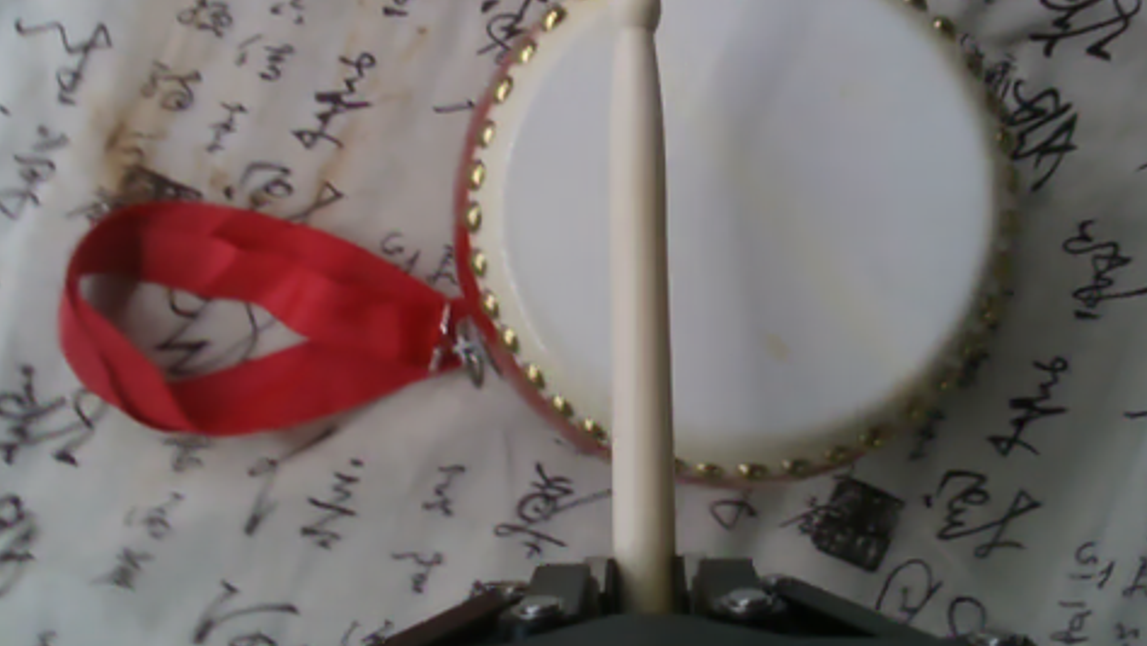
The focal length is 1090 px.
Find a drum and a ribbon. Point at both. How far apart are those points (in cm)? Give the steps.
Drum: pixel (840, 180), depth ≈ 31.8 cm
Ribbon: pixel (216, 250), depth ≈ 41.6 cm
Difference in the image plane ≈ 22.2 cm
Depth difference = 41.6 − 31.8 = 9.8 cm
Distance = √(difference in the image plane² + depth difference²) = √(22.2² + 9.8²) = 24.3 cm
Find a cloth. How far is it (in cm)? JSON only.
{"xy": [197, 22], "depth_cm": 42.8}
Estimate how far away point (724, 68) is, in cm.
31.8
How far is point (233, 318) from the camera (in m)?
0.425
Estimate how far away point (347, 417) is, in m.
0.423
